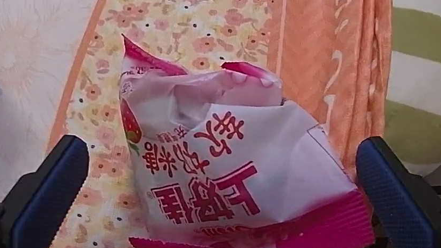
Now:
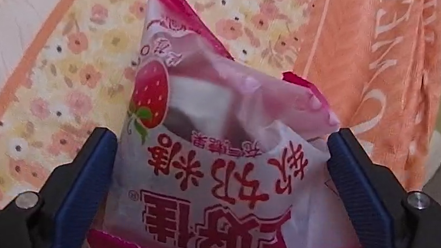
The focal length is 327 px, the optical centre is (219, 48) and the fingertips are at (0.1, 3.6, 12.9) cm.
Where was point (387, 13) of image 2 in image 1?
out of view
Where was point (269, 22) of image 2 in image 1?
[237, 28]
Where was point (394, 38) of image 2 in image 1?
[347, 0]
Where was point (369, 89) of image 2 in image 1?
[334, 51]
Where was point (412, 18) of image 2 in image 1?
out of view
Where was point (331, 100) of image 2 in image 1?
[308, 72]
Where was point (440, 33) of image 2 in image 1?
out of view
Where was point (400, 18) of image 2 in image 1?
out of view
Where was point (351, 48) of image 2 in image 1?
[316, 23]
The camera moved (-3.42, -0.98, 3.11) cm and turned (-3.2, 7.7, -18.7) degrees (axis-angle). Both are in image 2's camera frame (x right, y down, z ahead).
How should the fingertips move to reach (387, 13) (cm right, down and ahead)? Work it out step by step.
Match in image 1: out of view, so can't triangulate
Estimated depth ≈ 16.7 cm
Right of the camera ≈ 9.5 cm
Down from the camera ≈ -2.0 cm
From the fingertips = (right, down, depth) - fingertips = (9.5, -2.0, 16.7) - (0.1, 3.6, 12.9) = (9.4, -5.6, 3.8) cm
Is that point where the fingertips would close? no
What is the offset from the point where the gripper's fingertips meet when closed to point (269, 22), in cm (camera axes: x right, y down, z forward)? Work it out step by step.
Match in image 1: (237, 28)
Lens distortion: small
Corrected for the turn = (237, 28) rotated by (3.2, -7.7, 18.7) degrees = (202, 10)
Shift in x = 202 - 269 = -67 px
Pixels from centre = 202 - 219 = -17 px
Depth = (focal length × move right - pixels from centre × move ahead) / shift = (327 × (-3.42) - (-17) × 3.11) / (-67) = (-1118.34 - (-52.87)) / (-67) = -1065.47 / (-67) = 15.9 cm
Right of the camera = (x - centre x) × depth / focal length = (269 - 219) × 15.9 / 327 = 2.4 cm
Down from the camera = (y - centre y) × depth / focal length = (22 - 48) × 15.9 / 327 = -1.3 cm
From the fingertips = (right, down, depth) - fingertips = (2.4, -1.3, 15.9) - (0.1, 3.6, 12.9) = (2.3, -4.9, 3.0) cm
Is that point where the fingertips would close? no
